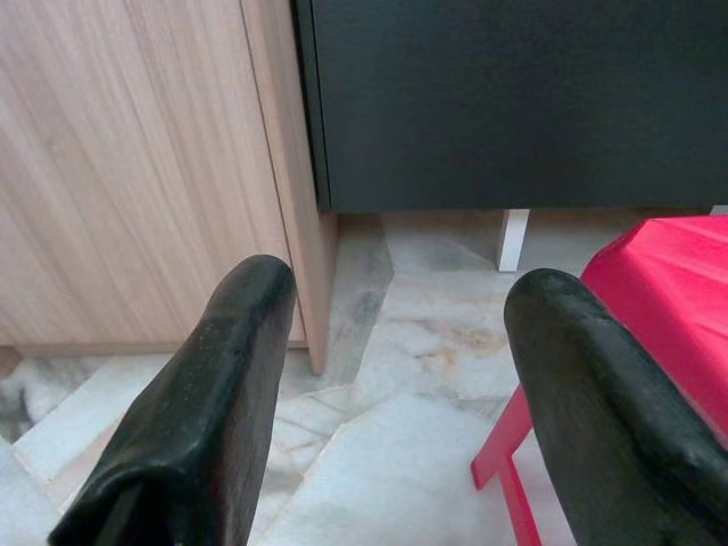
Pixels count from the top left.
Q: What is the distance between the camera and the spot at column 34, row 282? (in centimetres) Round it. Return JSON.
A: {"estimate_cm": 64}
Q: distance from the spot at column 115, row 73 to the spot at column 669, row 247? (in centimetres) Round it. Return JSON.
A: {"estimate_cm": 51}
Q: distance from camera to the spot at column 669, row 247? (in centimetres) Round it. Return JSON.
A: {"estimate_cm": 31}
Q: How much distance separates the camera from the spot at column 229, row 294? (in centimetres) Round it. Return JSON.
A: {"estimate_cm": 9}
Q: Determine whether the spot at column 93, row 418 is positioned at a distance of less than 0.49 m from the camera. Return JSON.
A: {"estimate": false}
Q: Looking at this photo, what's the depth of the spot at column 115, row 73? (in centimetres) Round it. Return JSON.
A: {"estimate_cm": 45}
